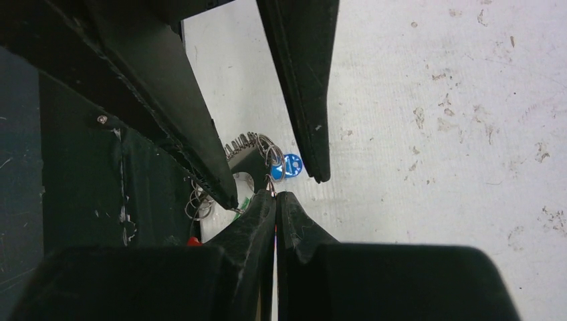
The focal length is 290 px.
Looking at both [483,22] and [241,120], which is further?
[483,22]

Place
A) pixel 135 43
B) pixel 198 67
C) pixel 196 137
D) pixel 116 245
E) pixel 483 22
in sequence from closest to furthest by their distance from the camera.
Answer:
pixel 135 43 → pixel 196 137 → pixel 116 245 → pixel 198 67 → pixel 483 22

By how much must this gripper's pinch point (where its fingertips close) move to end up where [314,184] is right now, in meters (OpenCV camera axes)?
(0.035, 0.006, 0.128)

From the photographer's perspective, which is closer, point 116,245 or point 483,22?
point 116,245

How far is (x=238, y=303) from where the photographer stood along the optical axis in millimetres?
49

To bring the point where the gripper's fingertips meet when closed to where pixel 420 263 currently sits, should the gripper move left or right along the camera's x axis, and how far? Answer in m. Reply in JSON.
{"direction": "right", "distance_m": 0.019}

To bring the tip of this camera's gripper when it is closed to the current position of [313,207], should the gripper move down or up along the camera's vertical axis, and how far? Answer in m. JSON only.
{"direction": "down", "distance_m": 0.027}

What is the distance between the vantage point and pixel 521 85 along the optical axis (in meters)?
0.303

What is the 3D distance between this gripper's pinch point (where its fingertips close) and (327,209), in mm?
137

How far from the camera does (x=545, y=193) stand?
29.0 cm

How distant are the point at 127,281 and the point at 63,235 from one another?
29.3 cm

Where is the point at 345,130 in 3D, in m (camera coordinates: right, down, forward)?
(0.063, -0.029, 0.286)

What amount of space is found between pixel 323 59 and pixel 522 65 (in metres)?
0.345

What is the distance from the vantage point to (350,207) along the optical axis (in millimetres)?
277

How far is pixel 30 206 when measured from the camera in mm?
259

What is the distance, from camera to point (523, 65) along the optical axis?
30.6 centimetres

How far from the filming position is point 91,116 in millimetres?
271

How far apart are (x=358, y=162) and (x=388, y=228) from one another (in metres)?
0.068

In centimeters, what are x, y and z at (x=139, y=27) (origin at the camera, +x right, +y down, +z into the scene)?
(-4.0, -3.8, 8.1)

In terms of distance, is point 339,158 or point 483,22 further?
point 483,22

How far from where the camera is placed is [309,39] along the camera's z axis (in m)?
0.071

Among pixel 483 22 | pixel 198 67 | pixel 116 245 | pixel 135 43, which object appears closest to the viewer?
pixel 135 43

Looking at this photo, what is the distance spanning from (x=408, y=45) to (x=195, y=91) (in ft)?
0.876

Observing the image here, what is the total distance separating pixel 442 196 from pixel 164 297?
0.306 m

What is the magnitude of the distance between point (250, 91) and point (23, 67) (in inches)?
8.55

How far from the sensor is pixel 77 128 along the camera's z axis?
26.9cm

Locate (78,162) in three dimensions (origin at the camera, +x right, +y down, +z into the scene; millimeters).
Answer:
(-187, 3, 266)
